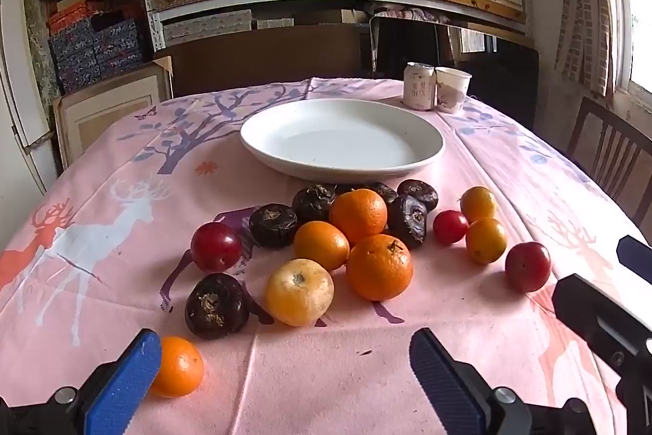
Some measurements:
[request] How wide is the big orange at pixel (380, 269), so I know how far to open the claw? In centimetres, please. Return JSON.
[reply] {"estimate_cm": 4.4}
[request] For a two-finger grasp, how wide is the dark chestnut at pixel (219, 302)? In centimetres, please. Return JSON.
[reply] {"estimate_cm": 4.3}
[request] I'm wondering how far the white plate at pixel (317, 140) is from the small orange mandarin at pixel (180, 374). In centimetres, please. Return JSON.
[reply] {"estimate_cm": 33.7}
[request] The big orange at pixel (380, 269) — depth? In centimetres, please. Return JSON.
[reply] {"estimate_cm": 18.0}
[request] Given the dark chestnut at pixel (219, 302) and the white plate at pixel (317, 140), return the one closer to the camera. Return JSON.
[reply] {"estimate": "dark chestnut"}
